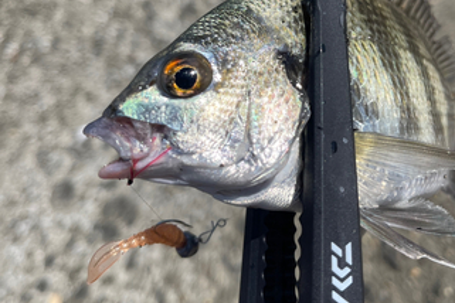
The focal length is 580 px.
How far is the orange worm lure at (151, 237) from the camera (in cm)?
27.4
